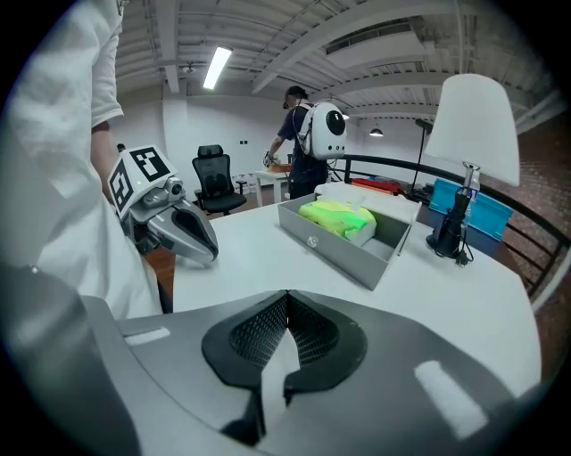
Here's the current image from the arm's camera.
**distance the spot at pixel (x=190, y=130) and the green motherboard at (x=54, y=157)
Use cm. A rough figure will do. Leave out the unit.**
Green motherboard not found.

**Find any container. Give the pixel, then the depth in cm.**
(x=335, y=244), 19 cm

